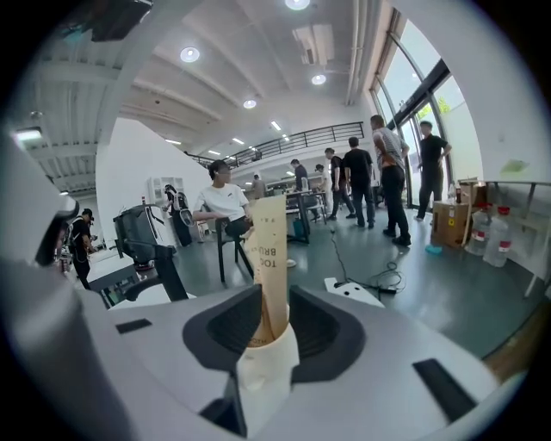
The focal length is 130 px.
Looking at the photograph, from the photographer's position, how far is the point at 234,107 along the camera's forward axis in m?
5.500

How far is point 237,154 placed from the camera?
6.955 m

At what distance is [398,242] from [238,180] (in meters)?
7.524

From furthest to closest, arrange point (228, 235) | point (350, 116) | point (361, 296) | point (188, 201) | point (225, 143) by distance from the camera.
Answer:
point (225, 143) → point (350, 116) → point (188, 201) → point (228, 235) → point (361, 296)

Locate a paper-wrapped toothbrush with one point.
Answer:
[269, 251]

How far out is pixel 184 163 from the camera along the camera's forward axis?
11.482ft

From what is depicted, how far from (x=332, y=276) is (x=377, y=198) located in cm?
485.0

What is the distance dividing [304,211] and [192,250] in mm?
2441

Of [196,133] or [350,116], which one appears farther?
[196,133]

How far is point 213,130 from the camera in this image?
636.5 cm

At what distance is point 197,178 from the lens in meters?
4.046

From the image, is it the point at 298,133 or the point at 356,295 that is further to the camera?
the point at 298,133

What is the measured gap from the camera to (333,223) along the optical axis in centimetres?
279.4

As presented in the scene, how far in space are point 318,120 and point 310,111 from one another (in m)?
0.614

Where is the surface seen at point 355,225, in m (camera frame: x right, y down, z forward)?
(1.544, 0.084, 2.370)

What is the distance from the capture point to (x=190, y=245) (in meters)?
2.821

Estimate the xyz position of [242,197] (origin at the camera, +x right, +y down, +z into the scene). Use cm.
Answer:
(-40.6, -26.0, 139.4)

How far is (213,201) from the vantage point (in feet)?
3.983
